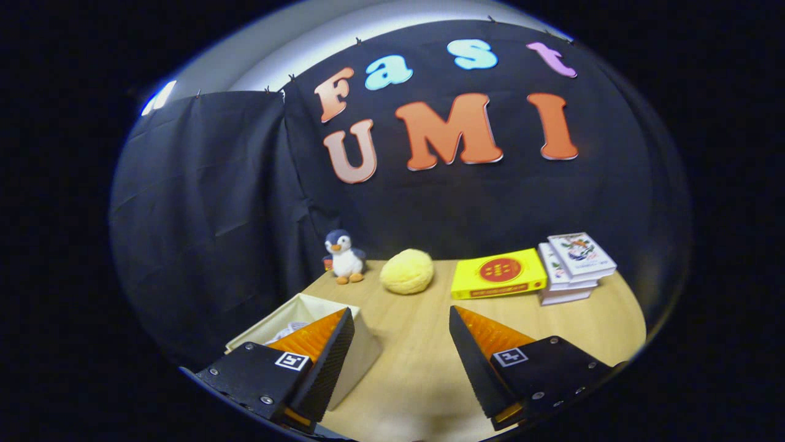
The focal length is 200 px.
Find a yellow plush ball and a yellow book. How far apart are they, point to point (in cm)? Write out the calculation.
Yellow plush ball: at (407, 271), depth ≈ 58.2 cm
Yellow book: at (508, 274), depth ≈ 50.7 cm
Difference across the image ≈ 29.0 cm
Depth difference = 58.2 - 50.7 = 7.5 cm
Total distance = √(difference across the image² + depth difference²) = √(29.0² + 7.5²) = 30.0 cm
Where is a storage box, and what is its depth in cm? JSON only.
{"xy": [306, 307], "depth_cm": 41.7}
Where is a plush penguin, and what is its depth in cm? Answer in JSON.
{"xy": [347, 256], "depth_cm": 73.6}
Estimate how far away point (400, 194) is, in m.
0.859
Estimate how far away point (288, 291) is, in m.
1.026
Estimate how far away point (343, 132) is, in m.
0.835
